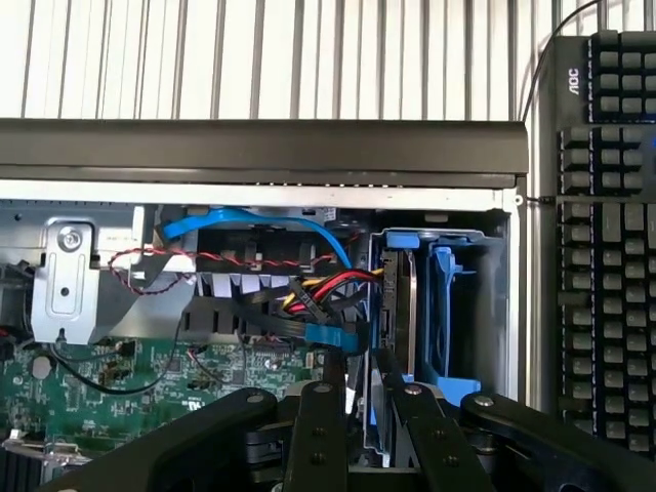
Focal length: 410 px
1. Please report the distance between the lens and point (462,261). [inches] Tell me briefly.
Measured from the camera, point (462,261) is 9.7in away.
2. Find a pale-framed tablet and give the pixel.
There isn't a pale-framed tablet in this view.
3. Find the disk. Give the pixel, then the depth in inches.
(388,313), 8.4in
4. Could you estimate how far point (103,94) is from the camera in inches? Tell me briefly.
Relative to the camera, point (103,94) sits at a depth of 16.0in.
